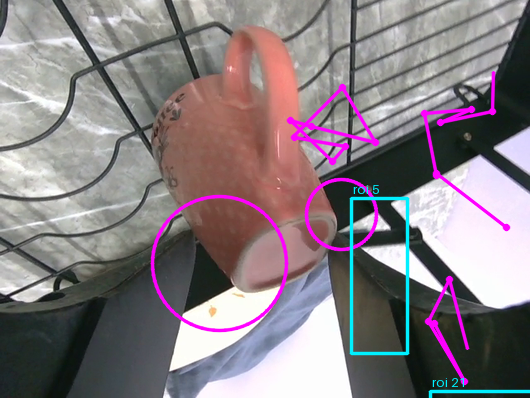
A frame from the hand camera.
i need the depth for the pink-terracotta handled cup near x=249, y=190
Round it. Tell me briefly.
Roughly 12 centimetres from the viewpoint.
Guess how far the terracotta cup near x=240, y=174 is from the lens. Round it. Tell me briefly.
Maybe 12 centimetres.
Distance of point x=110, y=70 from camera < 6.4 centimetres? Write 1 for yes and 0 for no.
0
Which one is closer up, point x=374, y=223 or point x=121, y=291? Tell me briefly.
Point x=121, y=291 is closest.
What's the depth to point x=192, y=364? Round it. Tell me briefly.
About 42 centimetres from the camera.
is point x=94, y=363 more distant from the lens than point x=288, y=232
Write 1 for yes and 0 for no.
0
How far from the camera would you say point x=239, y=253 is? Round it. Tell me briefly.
11 centimetres from the camera.
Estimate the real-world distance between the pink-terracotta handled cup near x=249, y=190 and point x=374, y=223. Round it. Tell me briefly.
approx 34 centimetres
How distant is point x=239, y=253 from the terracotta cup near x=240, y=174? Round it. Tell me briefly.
Just about 3 centimetres.
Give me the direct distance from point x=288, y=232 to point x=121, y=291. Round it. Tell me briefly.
About 6 centimetres apart.
